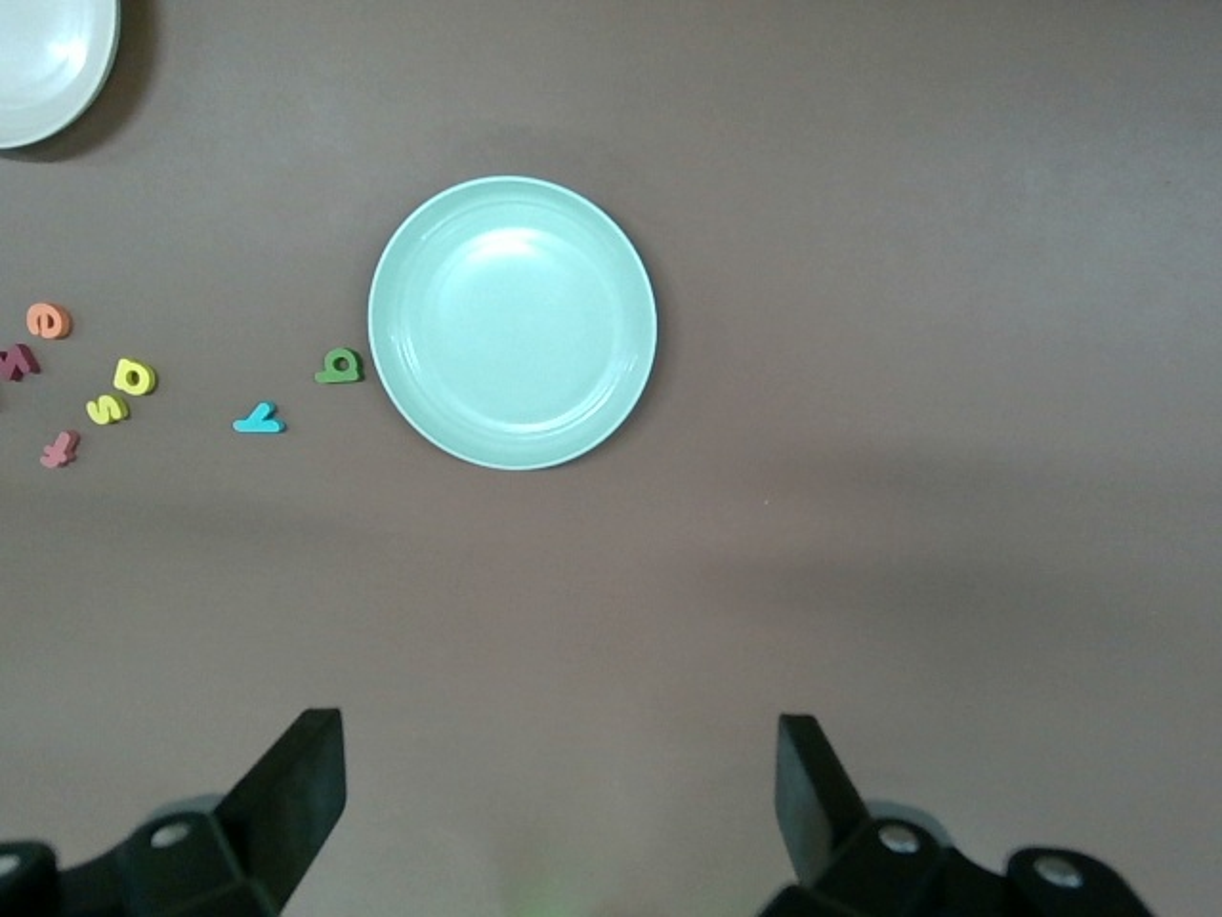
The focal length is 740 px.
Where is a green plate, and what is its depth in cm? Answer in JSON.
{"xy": [512, 321], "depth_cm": 52.8}
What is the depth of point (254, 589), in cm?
59.0
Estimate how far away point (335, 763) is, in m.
0.15
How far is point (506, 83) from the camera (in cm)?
49.3
